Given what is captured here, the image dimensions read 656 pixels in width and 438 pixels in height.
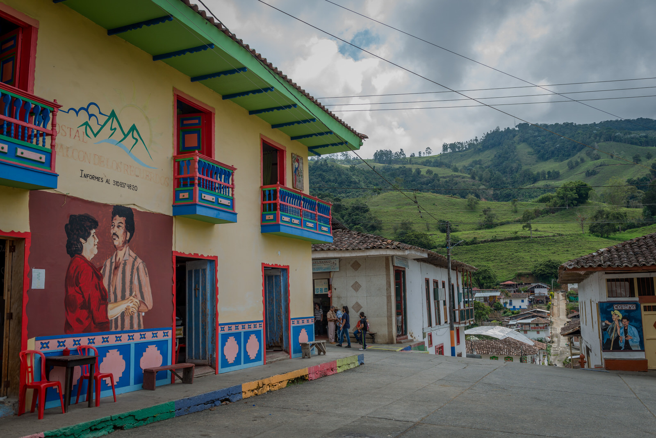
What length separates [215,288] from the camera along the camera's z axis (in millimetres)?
9906

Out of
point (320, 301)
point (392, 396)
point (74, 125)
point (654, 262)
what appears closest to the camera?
point (74, 125)

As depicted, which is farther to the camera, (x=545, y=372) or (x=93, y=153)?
(x=545, y=372)

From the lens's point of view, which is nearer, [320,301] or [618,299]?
[618,299]

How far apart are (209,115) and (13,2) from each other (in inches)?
167

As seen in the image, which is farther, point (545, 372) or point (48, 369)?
point (545, 372)

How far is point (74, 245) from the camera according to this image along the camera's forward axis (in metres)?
6.98

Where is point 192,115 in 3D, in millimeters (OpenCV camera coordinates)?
(-2772, -2110, 10102)

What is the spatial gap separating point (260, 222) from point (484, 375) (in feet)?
21.6

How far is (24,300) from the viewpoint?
20.3 ft

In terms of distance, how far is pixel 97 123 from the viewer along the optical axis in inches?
299

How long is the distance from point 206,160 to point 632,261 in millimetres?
11911

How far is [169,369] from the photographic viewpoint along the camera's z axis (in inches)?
310

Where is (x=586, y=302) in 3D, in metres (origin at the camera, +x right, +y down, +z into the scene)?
(9.78, 3.15, 18.70)

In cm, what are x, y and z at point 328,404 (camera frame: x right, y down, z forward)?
(0, 294, 783)

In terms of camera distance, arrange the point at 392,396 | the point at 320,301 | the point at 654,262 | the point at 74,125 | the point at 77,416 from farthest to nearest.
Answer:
the point at 320,301
the point at 654,262
the point at 392,396
the point at 74,125
the point at 77,416

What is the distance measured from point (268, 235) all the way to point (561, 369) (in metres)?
10.0

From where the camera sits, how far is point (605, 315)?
14297 mm

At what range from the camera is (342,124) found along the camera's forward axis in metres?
13.7

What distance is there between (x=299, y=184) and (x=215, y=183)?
179 inches

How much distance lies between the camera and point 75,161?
711 centimetres

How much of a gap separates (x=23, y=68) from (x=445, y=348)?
23650 millimetres

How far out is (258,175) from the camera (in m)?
11.8
